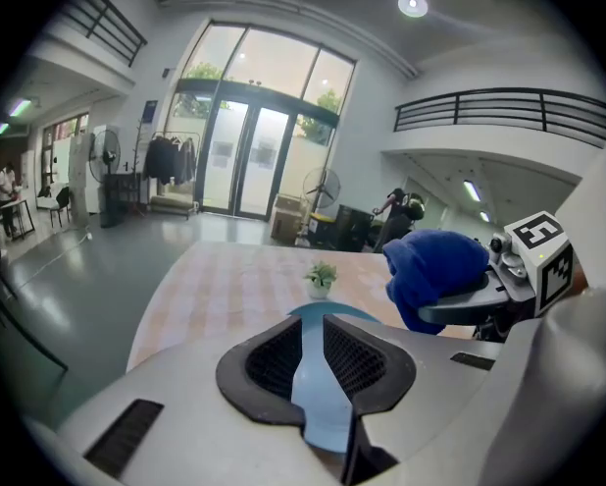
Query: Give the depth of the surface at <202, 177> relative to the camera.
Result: 2.61 meters
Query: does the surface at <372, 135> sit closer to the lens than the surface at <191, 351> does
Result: no
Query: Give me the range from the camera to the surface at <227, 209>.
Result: 3.04 meters
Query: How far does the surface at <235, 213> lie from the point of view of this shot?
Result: 3.13 meters
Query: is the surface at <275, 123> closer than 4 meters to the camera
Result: yes
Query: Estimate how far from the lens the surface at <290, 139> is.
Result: 2.74 meters
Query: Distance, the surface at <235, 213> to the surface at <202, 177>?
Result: 1.05 meters
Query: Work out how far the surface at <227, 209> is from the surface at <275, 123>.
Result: 2.09 meters
